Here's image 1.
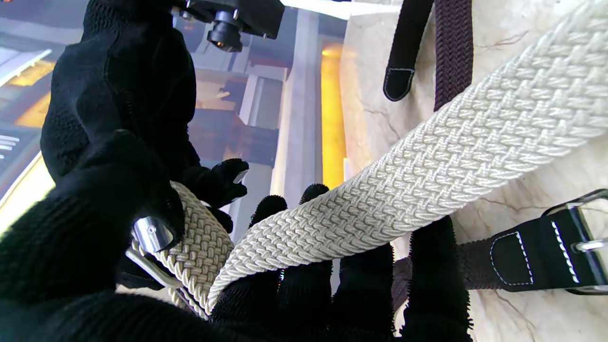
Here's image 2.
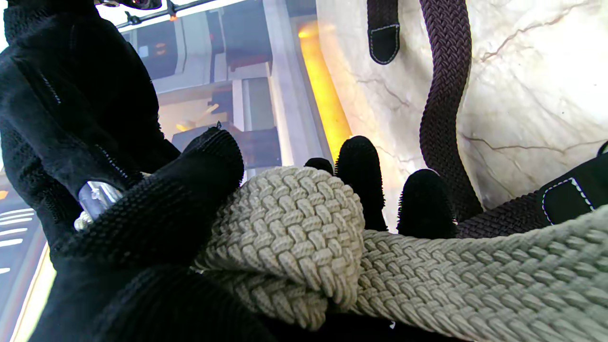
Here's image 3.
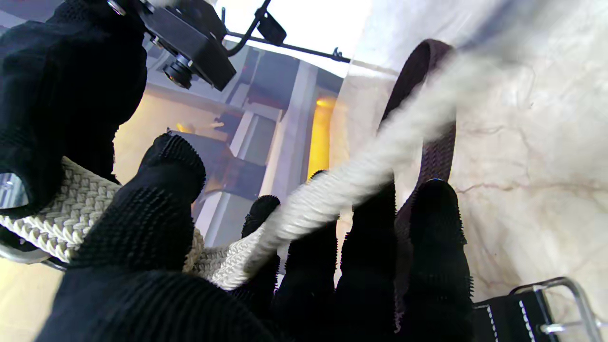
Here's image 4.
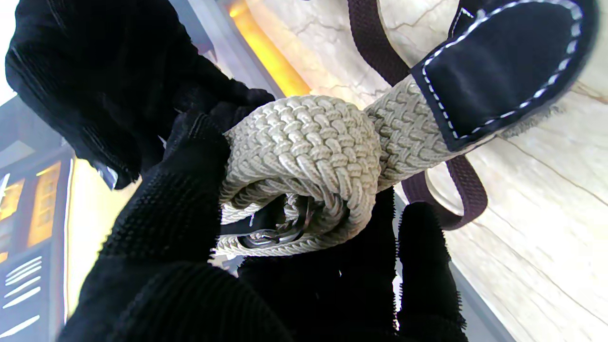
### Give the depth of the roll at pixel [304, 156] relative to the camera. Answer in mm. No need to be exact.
approx. 83 millimetres

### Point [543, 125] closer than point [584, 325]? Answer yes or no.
yes

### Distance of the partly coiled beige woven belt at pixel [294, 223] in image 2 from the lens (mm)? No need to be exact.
approx. 73 millimetres

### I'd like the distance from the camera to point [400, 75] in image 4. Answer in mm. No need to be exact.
approx. 228 millimetres

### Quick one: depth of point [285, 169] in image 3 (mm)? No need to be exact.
approx. 678 millimetres

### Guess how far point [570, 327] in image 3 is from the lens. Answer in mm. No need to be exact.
approx. 119 millimetres

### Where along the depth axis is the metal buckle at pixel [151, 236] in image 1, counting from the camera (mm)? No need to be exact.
approx. 106 millimetres

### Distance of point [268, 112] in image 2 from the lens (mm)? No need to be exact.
approx. 660 millimetres

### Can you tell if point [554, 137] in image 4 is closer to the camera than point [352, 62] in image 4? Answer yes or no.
yes

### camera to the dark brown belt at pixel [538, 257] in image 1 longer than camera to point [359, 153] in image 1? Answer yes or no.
no

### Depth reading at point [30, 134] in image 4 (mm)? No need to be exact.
approx. 746 millimetres

